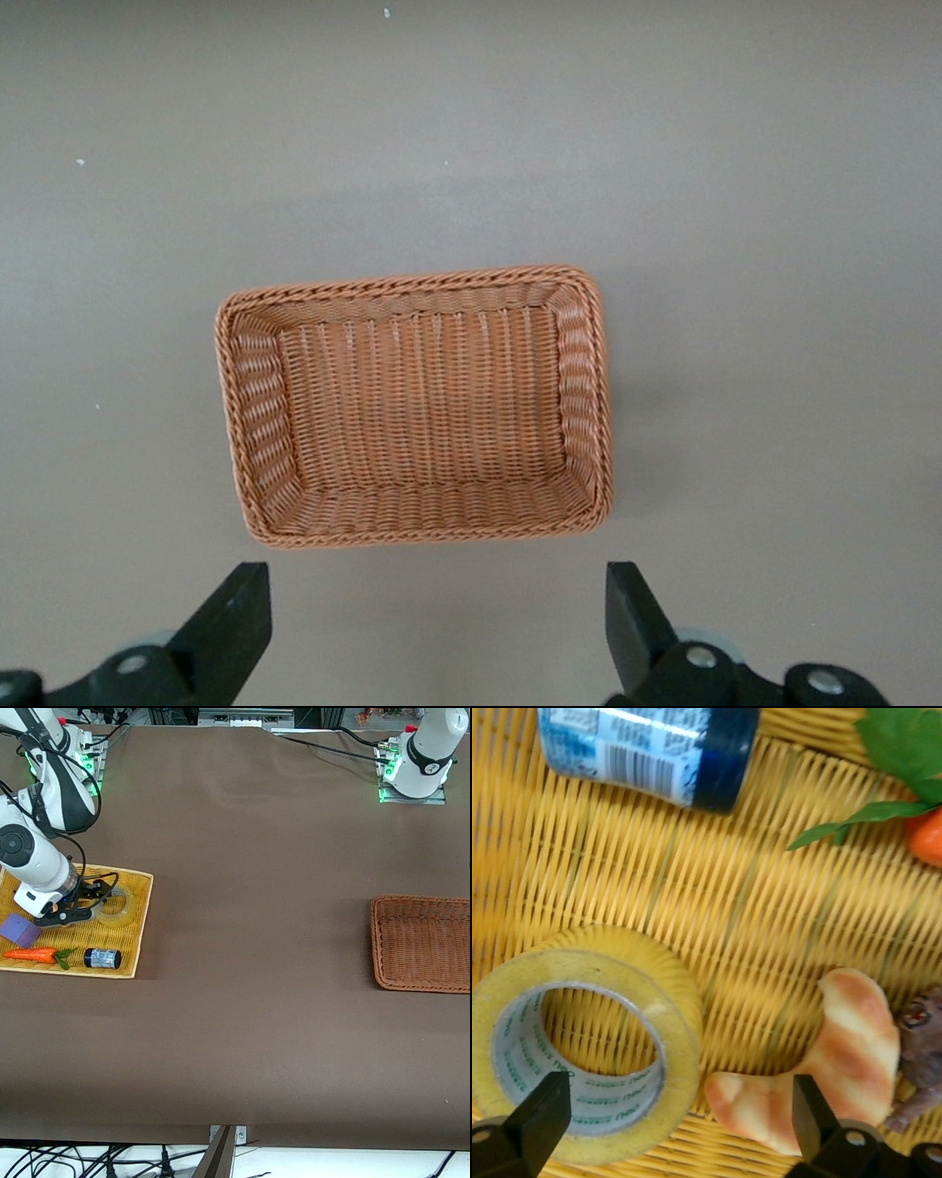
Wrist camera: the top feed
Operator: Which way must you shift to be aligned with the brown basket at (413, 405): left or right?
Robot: From what I can see, left.
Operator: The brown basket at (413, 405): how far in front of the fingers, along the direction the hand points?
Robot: Something like 40.1 cm.
